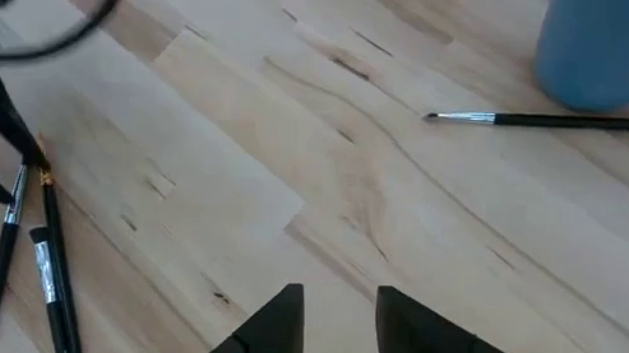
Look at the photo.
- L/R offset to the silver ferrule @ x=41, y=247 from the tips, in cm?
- Left by 17.5 cm
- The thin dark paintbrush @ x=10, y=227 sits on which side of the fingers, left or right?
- Left
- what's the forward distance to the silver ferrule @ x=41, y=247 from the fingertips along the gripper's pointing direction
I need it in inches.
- 5.6 in
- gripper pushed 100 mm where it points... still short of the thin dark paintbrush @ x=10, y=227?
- Yep
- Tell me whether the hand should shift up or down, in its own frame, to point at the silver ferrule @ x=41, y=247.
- Down
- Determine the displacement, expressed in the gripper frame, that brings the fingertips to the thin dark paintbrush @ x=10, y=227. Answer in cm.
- Left by 20.0 cm, down by 3.6 cm, forward by 15.5 cm
